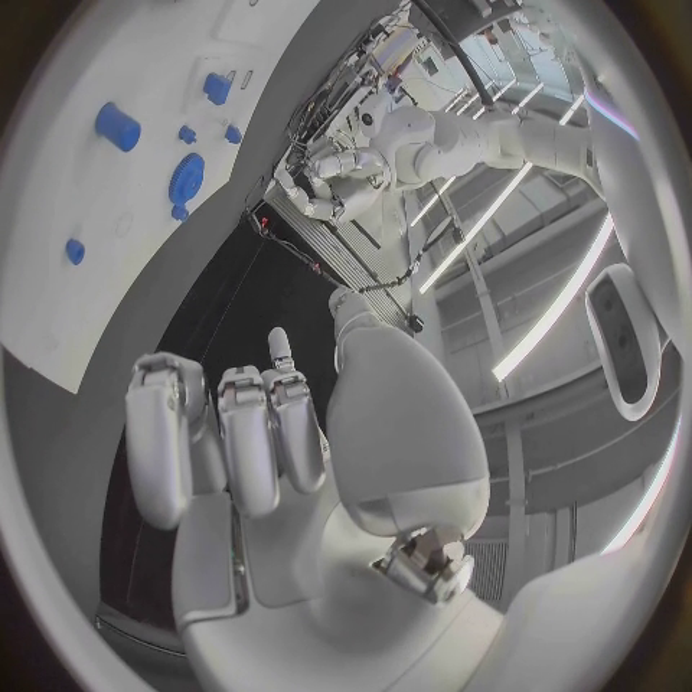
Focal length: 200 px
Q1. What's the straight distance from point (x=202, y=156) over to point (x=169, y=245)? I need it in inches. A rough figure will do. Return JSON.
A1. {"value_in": 5}

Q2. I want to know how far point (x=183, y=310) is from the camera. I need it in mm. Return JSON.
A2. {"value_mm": 685}

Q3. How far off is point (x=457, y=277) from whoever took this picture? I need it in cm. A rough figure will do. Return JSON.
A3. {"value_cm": 313}

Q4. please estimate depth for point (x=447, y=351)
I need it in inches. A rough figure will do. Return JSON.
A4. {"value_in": 121}

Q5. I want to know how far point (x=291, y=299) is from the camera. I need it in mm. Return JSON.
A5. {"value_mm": 1057}

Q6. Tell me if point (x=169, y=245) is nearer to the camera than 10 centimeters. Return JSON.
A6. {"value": false}

